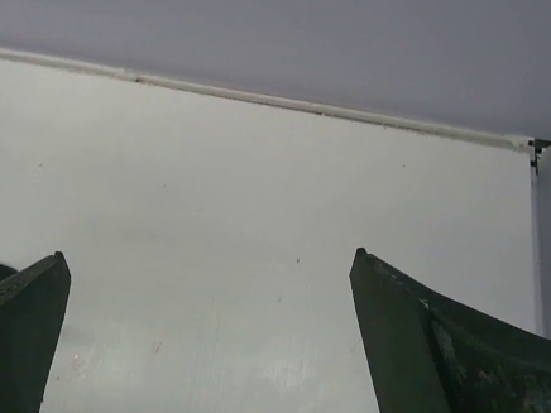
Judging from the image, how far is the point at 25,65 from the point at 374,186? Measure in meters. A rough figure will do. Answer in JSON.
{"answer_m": 0.47}
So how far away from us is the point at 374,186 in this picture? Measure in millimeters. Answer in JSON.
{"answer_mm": 605}
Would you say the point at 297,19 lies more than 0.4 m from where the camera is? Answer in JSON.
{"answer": true}
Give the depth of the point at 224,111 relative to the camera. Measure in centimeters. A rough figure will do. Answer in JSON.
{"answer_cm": 62}
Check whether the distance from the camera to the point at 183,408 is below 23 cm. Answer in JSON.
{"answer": false}
